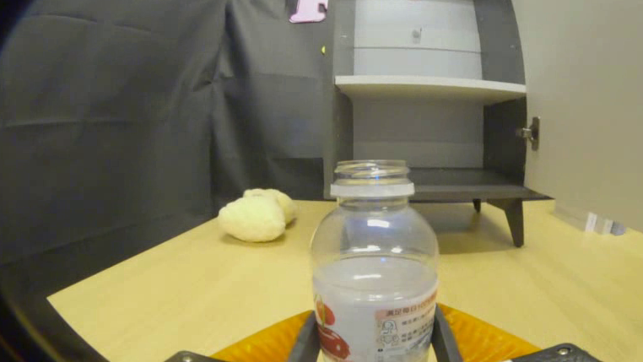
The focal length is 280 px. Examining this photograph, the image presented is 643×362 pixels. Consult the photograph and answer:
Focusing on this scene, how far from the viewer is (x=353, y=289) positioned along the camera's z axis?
10.4 cm

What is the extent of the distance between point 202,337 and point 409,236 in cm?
28.2

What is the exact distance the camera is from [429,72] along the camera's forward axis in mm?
599

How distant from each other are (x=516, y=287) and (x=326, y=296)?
34.6cm

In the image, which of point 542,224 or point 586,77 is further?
point 542,224

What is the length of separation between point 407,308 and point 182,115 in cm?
108.9

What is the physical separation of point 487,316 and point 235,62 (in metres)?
1.282

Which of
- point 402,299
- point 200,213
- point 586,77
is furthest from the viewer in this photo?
point 200,213

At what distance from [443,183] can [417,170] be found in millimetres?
166

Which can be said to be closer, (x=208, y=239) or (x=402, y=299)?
(x=402, y=299)

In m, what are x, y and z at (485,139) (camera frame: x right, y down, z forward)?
(0.390, -0.111, 0.553)

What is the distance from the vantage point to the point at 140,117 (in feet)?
2.517

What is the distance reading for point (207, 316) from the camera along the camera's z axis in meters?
0.286

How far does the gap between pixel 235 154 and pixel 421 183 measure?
35.06 inches

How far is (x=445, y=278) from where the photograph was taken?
0.354m

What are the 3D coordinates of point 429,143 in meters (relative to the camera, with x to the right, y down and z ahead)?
(0.261, -0.103, 0.614)

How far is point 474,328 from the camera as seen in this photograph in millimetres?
95

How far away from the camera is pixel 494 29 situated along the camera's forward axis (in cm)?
43.9

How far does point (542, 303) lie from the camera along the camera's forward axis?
23.1 cm

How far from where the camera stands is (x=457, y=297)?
0.978ft

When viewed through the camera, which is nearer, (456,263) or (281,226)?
(456,263)

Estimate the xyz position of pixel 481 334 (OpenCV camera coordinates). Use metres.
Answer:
(0.069, 0.083, 0.089)

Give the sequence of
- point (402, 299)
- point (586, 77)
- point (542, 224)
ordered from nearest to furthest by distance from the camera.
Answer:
point (402, 299)
point (586, 77)
point (542, 224)
